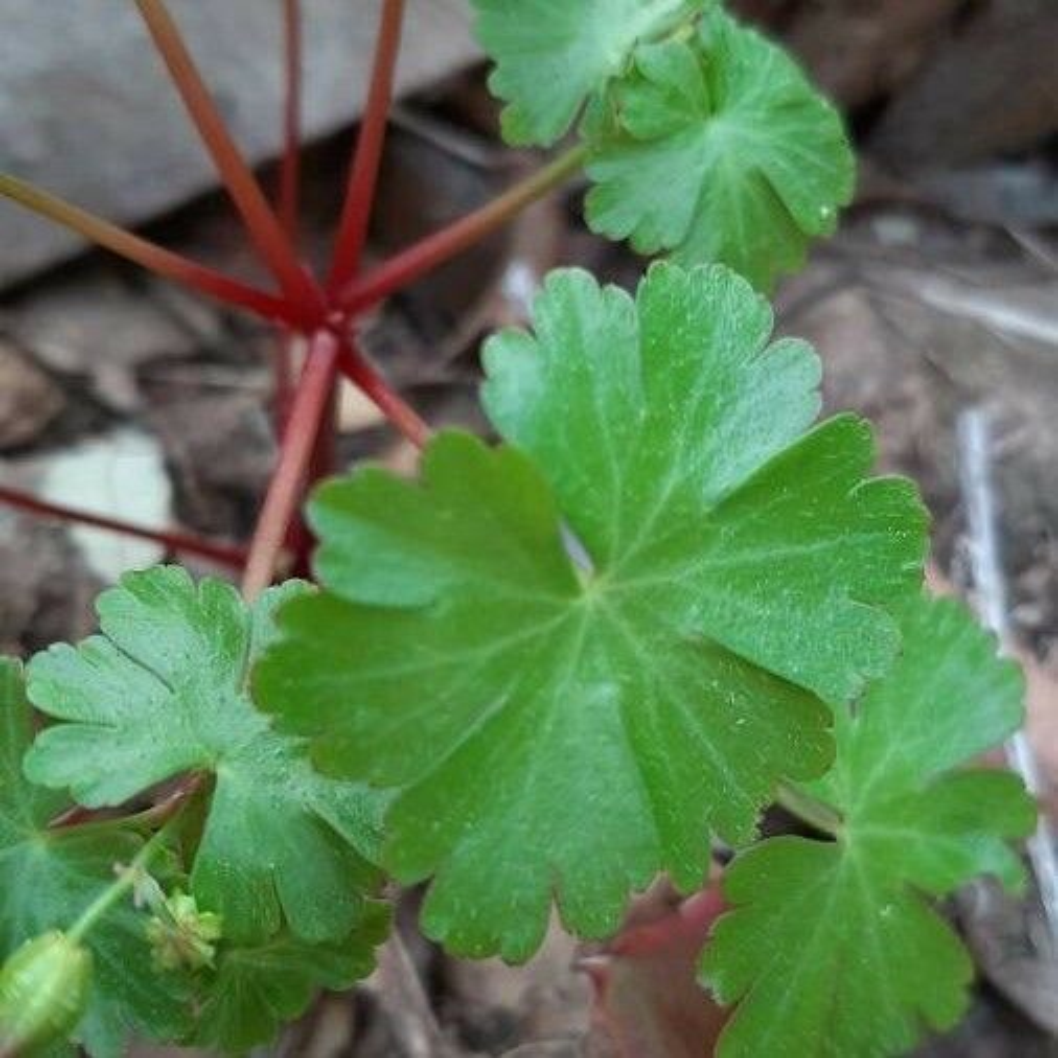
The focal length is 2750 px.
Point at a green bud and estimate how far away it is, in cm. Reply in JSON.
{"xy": [182, 933], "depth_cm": 17.5}
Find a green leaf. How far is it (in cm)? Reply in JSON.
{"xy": [603, 636], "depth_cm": 17.8}
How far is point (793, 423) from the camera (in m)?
0.184
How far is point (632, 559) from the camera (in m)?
0.180
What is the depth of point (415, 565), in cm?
17.1
